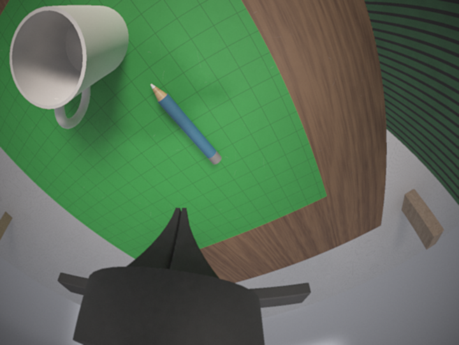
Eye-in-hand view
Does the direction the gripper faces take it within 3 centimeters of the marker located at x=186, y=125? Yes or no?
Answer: Yes.
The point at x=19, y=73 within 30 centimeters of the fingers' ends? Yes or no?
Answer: Yes.
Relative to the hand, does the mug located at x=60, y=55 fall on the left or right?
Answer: Left.
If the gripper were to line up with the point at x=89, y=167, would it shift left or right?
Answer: Left.
